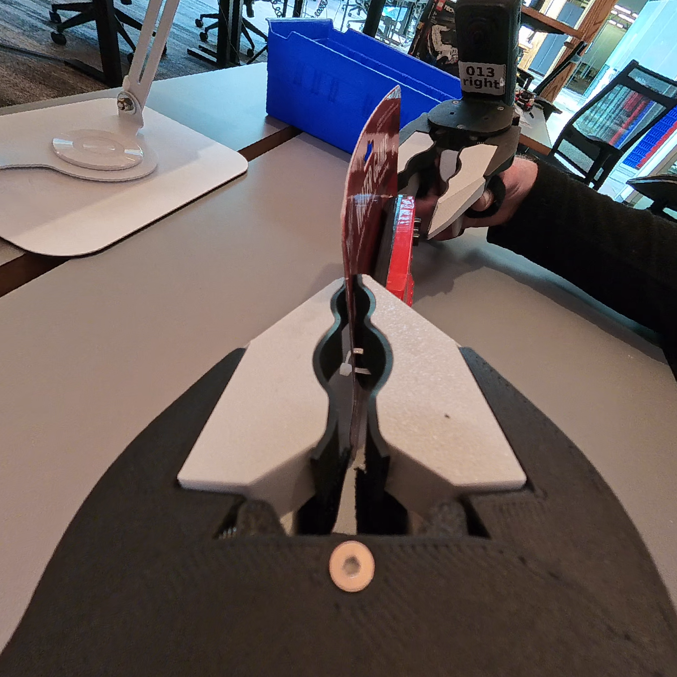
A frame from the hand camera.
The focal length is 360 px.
The depth of the spot at pixel (675, 422) is 31 cm.
The depth of the spot at pixel (225, 12) is 243 cm.
The depth of the spot at pixel (322, 456) is 7 cm.
The depth of the spot at pixel (109, 250) is 25 cm.
The depth of the spot at pixel (578, 269) is 38 cm.
The depth of the spot at pixel (548, 204) is 35 cm.
